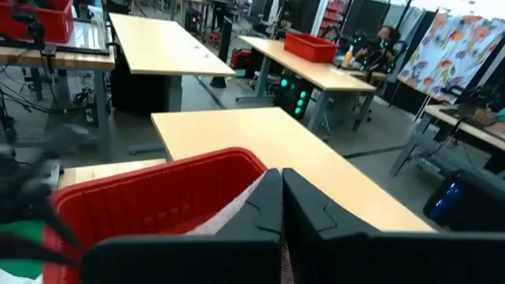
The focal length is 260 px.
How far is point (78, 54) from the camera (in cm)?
170.6
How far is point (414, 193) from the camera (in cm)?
251.7
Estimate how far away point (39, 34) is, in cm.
154.5
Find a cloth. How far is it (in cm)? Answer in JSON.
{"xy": [461, 39], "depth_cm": 313.5}
